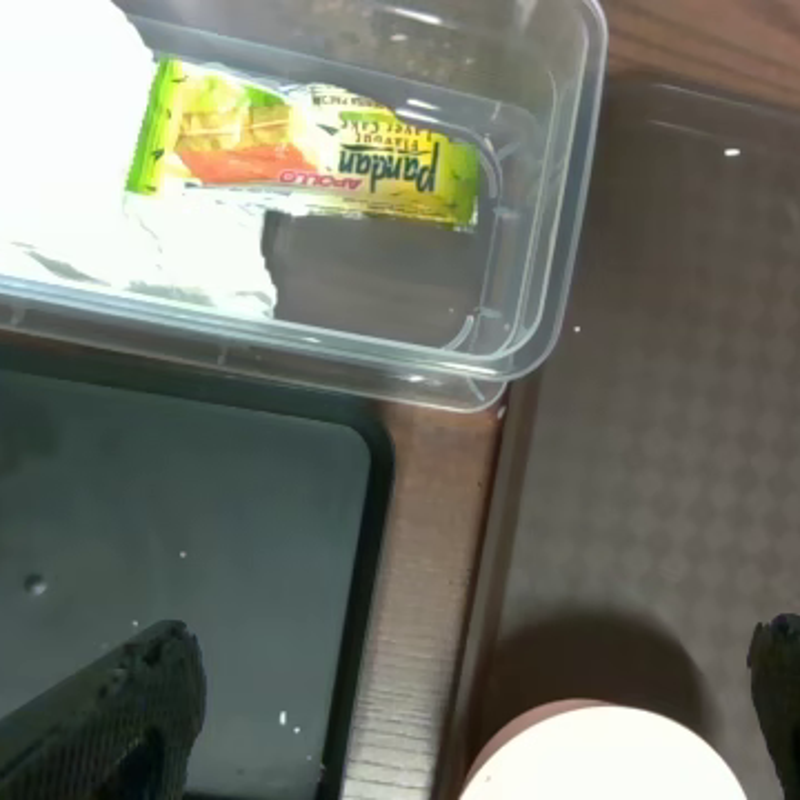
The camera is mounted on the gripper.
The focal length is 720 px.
gripper advance to level with the black tray located at (x=25, y=498): 0.174 m
the dark brown serving tray located at (x=770, y=407) approach depth from fingertips: 0.228 m
lateral gap from the jaws to the black tray located at (x=25, y=498): 0.182 m to the left
